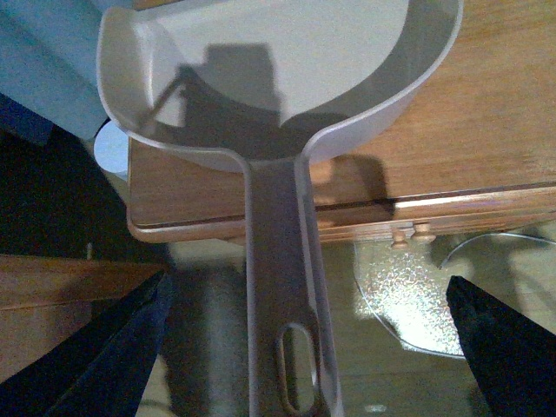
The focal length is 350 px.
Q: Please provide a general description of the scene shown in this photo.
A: A pale plastic dustpan with a long handle is held out in front of the camera, above a brown wooden surface and a floor. Dark gripper fingers are visible at the lower left and lower right edges. Blue material appears in the upper left corner, and a thin pale cable lies on the floor at the lower right.
Q: lateral offset of the dustpan seen at x=278, y=61 from the gripper fingers?
A: Left 0.8 cm.
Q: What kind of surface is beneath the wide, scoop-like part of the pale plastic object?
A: A brown wooden surface
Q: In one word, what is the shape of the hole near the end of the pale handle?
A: Oval
